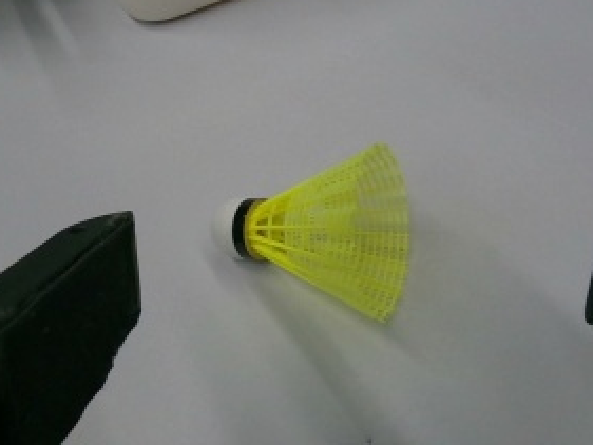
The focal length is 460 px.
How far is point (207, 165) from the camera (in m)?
0.249
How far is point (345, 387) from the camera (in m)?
0.165
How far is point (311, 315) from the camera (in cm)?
18.5
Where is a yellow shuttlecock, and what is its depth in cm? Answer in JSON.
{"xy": [330, 228], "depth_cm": 15.5}
